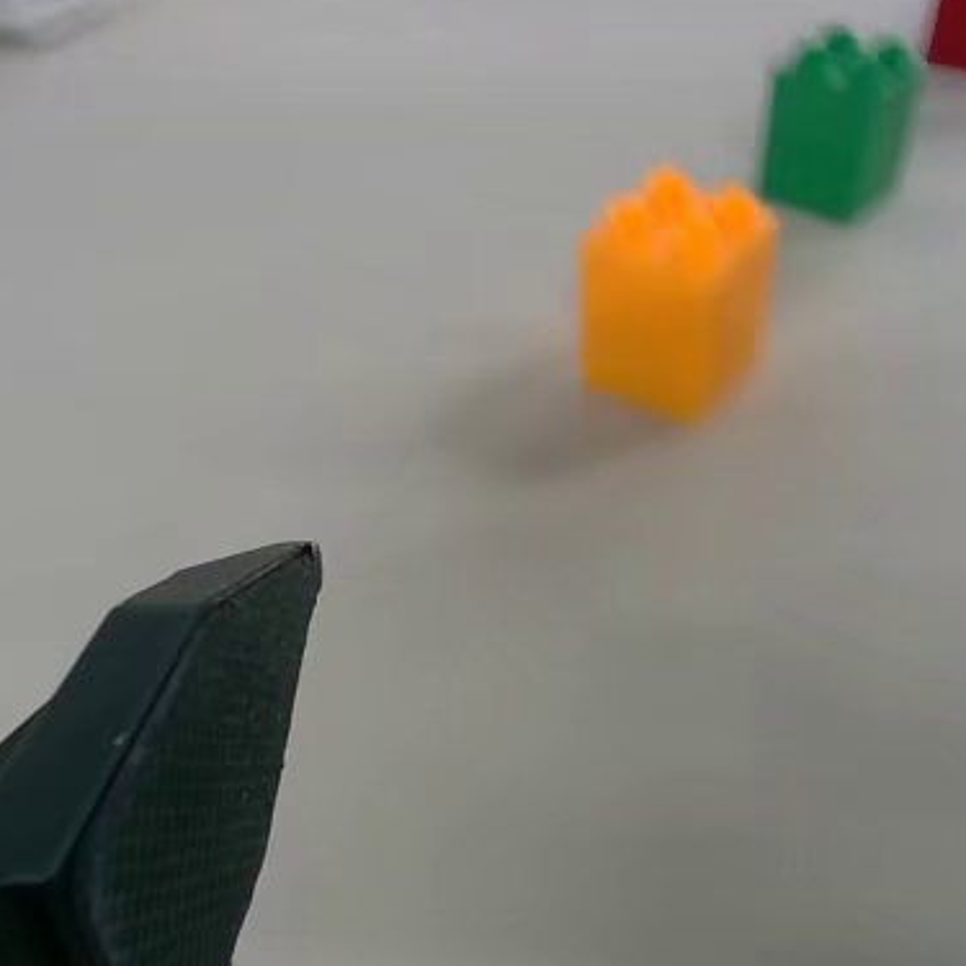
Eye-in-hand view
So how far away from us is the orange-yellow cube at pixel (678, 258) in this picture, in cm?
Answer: 20.3 cm
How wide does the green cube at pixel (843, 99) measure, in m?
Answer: 0.040 m
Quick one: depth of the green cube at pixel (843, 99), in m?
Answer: 0.268 m
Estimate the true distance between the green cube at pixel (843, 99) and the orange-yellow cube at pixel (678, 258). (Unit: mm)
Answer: 102 mm
